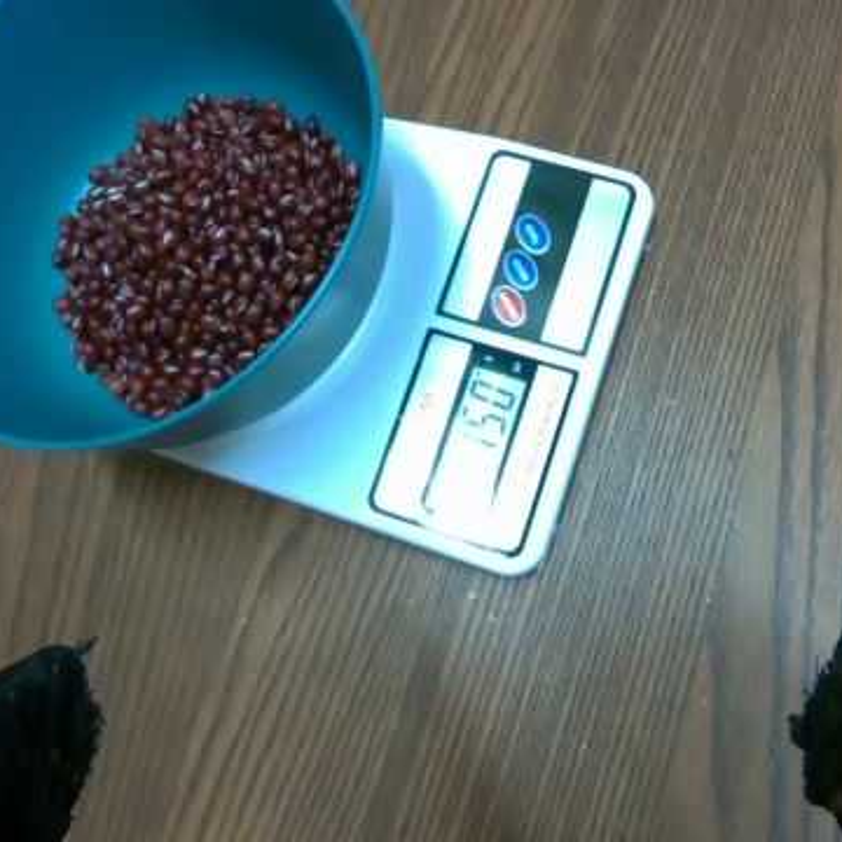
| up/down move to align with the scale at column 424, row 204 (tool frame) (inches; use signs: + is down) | -0.8 |
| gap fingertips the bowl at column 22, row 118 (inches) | 10.6 |
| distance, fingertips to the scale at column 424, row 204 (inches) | 8.7 |
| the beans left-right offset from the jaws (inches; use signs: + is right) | -3.4 |
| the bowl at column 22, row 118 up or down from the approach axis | up |
